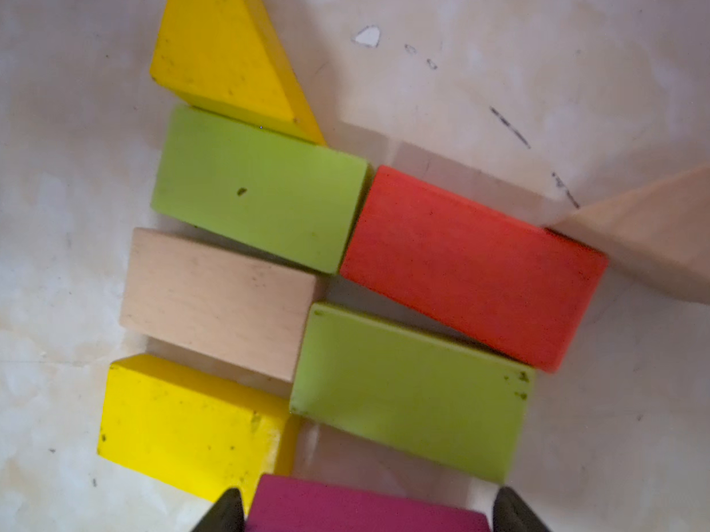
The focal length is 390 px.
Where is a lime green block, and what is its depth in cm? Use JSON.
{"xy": [390, 383], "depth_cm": 10.5}
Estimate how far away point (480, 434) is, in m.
0.101
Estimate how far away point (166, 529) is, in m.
0.138
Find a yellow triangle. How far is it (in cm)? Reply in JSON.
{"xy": [218, 59], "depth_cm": 9.4}
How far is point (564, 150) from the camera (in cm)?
10.6
